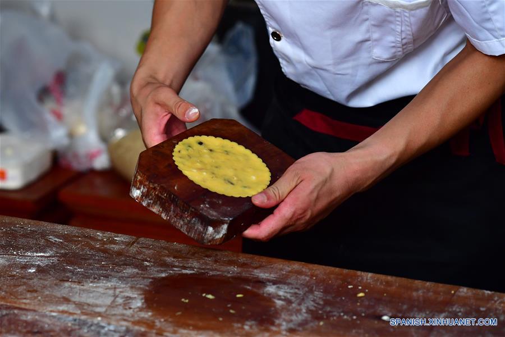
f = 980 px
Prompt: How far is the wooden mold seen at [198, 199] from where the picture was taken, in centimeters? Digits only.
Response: 107.3

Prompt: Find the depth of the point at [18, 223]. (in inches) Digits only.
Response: 44.9

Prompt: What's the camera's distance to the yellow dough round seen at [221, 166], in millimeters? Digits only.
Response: 1149

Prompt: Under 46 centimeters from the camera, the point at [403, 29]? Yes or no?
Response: no

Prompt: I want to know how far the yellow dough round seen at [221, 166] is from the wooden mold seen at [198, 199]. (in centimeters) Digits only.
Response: 8.7

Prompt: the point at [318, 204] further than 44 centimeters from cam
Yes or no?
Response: yes

